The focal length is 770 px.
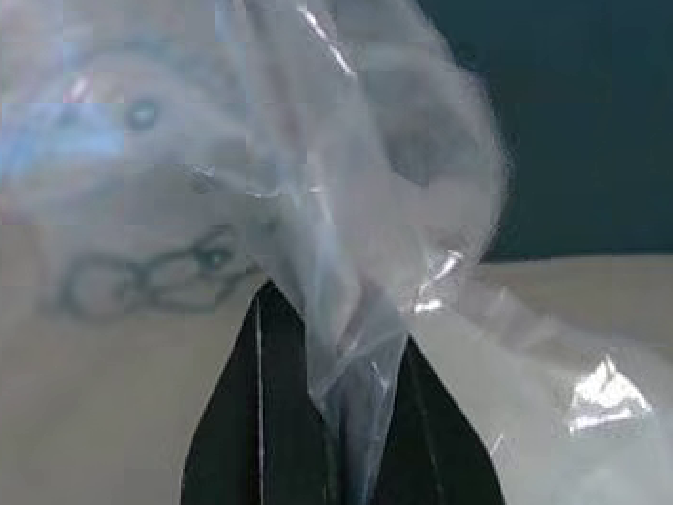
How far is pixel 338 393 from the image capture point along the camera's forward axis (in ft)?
0.262

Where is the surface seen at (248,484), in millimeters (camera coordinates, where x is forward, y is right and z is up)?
(70, -8, -21)

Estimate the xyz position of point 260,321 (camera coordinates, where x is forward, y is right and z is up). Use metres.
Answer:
(0.084, -0.008, -0.007)

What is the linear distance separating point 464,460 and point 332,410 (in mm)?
14

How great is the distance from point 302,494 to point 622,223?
928 mm

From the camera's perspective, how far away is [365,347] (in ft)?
0.283

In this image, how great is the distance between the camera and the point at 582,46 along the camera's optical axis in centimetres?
83.9

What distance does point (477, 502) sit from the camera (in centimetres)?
7.6

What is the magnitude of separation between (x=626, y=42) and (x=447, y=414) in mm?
861

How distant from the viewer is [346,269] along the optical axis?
91 mm

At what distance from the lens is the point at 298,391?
7.6cm

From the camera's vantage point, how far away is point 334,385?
0.080 meters

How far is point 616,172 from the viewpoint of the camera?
0.908 m

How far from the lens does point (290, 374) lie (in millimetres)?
78

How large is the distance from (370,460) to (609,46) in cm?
86.2

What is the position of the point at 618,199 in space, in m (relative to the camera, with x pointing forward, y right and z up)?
(0.922, 0.319, 0.063)
